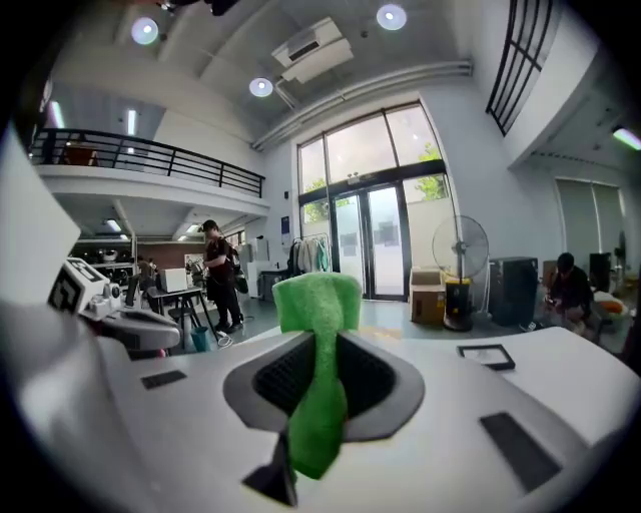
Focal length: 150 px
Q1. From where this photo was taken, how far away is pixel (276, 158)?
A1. It's 403.6 cm away.

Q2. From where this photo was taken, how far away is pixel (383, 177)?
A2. It's 285.5 cm away.

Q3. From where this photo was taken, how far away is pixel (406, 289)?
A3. It's 276.4 cm away.

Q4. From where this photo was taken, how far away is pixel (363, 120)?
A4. It's 299.1 cm away.

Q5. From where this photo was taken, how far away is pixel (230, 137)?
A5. It's 319.8 cm away.

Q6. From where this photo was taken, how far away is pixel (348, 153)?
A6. It's 326.5 cm away.

